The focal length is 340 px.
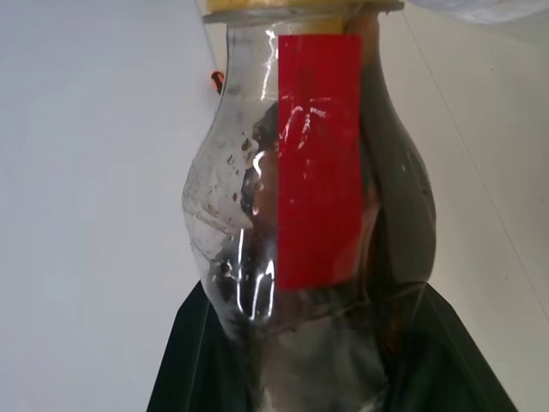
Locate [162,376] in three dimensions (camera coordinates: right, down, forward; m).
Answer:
(-0.020, 0.030, 0.059)

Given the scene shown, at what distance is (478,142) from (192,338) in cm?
26.5

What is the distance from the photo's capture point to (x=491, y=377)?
62 millimetres

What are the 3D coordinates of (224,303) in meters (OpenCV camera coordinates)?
(-0.010, 0.019, 0.066)

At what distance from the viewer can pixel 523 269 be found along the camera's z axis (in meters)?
0.238

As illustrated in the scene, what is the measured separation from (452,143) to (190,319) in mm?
265

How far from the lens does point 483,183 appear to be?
25.4cm

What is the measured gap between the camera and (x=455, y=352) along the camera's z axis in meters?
0.064

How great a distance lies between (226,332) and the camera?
2.60 inches

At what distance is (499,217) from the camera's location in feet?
0.811

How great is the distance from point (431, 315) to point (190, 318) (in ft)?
0.167

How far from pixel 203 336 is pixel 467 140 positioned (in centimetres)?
26.5

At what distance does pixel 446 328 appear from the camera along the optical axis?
0.069 metres

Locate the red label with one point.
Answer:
(318, 163)

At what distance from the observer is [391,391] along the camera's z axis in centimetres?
6.8
